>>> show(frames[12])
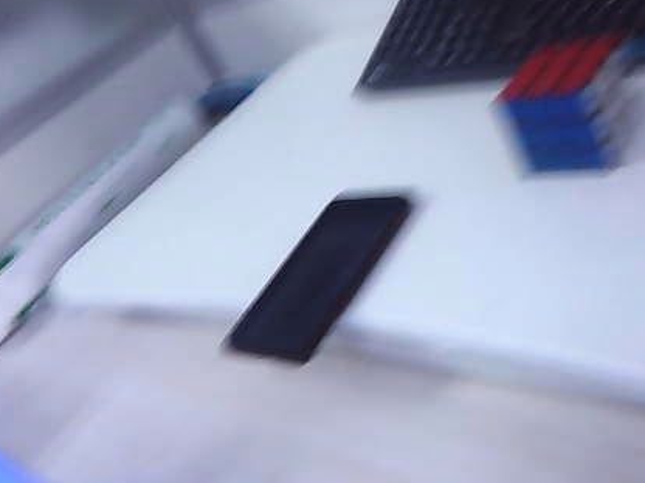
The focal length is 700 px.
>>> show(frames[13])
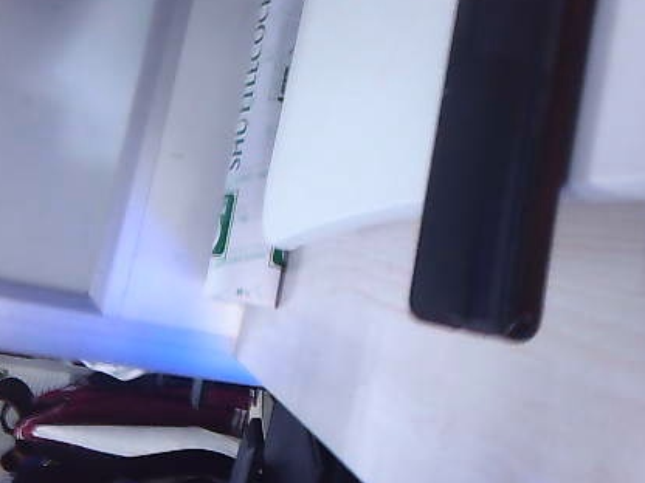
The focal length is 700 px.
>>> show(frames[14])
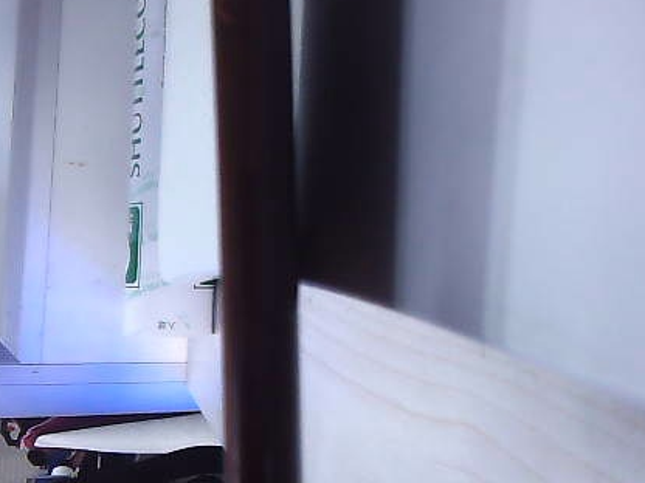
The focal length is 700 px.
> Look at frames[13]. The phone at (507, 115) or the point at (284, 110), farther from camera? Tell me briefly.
Farther: the point at (284, 110)
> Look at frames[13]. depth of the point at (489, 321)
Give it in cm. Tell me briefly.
Looks like 20.1 cm.
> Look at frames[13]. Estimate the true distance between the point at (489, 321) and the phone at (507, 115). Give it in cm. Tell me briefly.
I get 6.6 cm.
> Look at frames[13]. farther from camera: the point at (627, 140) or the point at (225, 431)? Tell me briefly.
I'd go with the point at (225, 431).
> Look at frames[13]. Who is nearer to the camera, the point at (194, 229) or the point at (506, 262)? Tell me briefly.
The point at (506, 262) is nearer.
